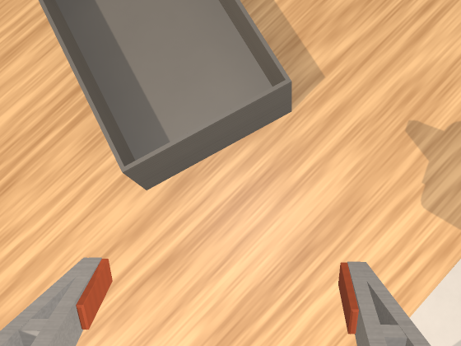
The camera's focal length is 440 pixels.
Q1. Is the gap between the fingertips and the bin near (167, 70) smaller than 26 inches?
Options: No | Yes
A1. Yes

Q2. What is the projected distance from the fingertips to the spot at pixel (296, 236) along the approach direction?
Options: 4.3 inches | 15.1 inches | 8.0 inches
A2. 8.0 inches

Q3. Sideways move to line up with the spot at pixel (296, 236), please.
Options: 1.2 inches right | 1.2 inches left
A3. 1.2 inches right

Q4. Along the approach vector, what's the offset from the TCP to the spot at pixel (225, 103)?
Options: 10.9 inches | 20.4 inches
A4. 10.9 inches

